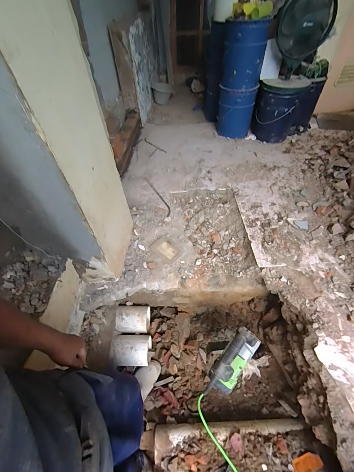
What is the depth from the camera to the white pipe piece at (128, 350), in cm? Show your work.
Edge pixels: (110, 348), (151, 348)
Physical span parallel to the image plane ≈ 20.8 cm
Apparent span = 151 - 110 = 41 px
Focal length ≈ 220 px
Depth = focal length · physical span / apparent span = 220 · 20.8 / 41 = 111.6 cm
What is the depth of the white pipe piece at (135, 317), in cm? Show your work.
Edge pixels: (115, 319), (150, 319)
Physical span parallel to the image plane ≈ 19.5 cm
Apparent span = 150 - 115 = 35 px
Depth = focal length · physical span / apparent span = 220 · 19.5 / 35 = 122.6 cm
